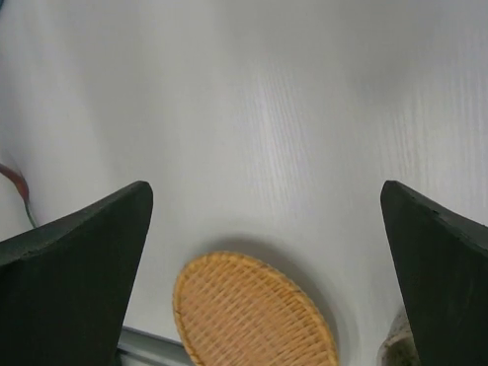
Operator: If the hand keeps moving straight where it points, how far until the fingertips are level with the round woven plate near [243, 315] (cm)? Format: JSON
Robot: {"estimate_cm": 2.4}
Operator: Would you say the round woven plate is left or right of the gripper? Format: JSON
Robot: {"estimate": "left"}
